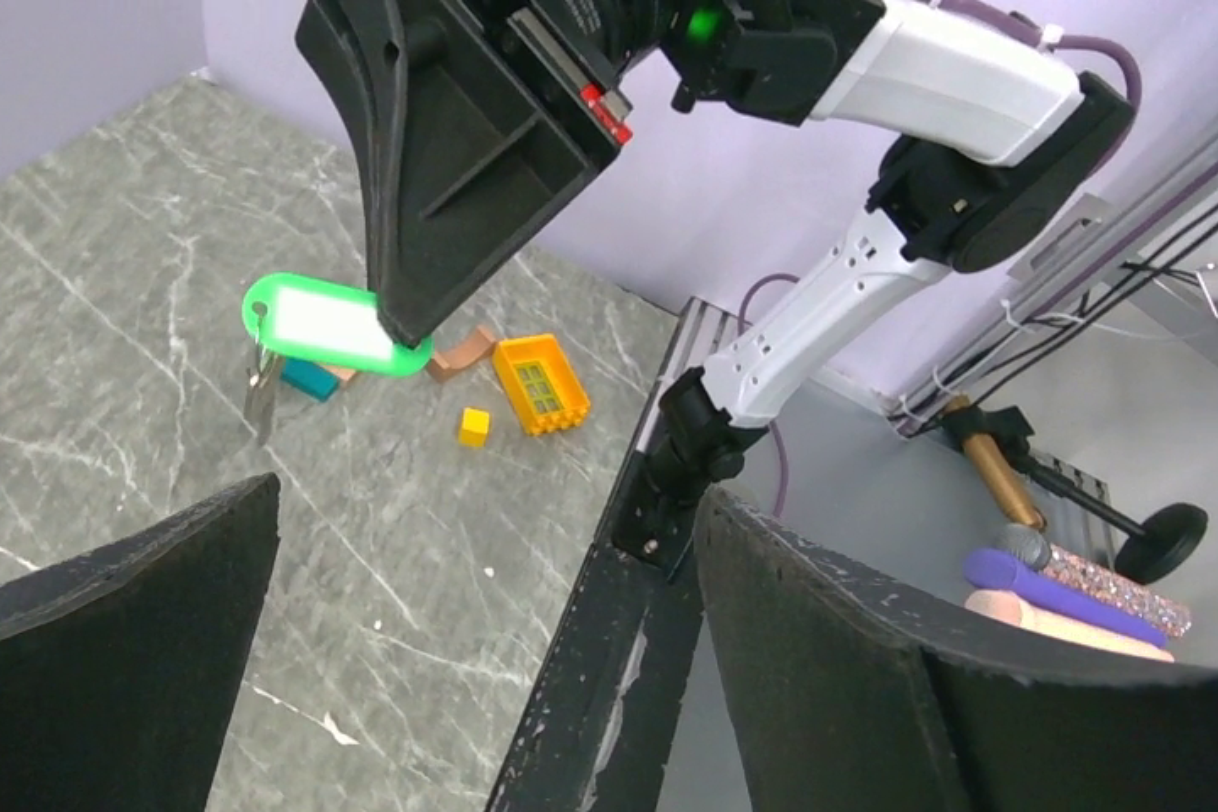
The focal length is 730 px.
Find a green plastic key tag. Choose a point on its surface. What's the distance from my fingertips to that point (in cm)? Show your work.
Where the fingertips would meet: at (484, 496), depth ≈ 14.9 cm
Green plastic key tag: at (308, 313), depth ≈ 18.0 cm
Ahead = object depth - fingertip depth = 18.0 - 14.9 = 3.1 cm
Right of the fingertips ≈ -4.5 cm
Down from the fingertips ≈ -4.1 cm
Total distance = √(ahead² + right² + down²) = √(3.1² + (-4.5)² + (-4.1)²) = 6.8 cm
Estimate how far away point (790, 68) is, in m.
0.294
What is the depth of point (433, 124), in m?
0.209
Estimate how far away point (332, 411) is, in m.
0.691
